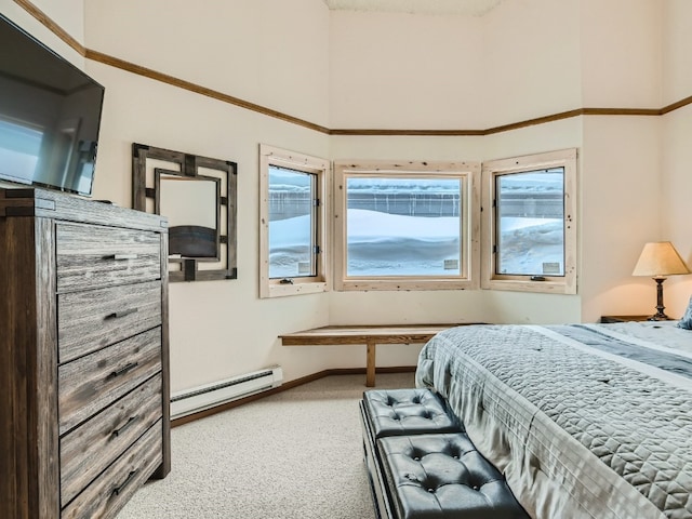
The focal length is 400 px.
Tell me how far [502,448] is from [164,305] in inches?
70.3

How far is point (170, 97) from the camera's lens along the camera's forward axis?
9.44ft

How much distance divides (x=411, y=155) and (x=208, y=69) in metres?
2.04

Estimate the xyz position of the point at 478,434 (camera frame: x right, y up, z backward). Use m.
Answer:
(0.52, -0.69, -1.59)

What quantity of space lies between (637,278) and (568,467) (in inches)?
127

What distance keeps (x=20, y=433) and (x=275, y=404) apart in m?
2.18

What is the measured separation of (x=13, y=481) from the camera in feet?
4.16

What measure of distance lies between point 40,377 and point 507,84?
425cm

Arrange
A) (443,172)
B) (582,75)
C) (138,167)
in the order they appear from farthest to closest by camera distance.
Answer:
(443,172), (582,75), (138,167)

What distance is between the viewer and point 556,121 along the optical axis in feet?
12.0

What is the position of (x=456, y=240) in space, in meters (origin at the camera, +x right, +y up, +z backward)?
(1.17, 0.20, -4.25)

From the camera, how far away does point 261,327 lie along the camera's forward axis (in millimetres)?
3471

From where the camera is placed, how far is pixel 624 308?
11.7 feet

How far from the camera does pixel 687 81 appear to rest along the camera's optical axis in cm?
325

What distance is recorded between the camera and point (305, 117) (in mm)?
3814

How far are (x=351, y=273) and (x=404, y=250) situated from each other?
0.61 m

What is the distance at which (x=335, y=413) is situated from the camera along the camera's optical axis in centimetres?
311

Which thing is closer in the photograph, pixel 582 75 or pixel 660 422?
pixel 660 422

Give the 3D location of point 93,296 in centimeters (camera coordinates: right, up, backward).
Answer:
(-99, -15, -158)

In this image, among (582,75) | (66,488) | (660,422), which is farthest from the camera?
(582,75)

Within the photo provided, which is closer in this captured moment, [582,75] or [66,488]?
[66,488]

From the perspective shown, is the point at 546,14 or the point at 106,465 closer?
the point at 106,465

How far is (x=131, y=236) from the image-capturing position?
185cm
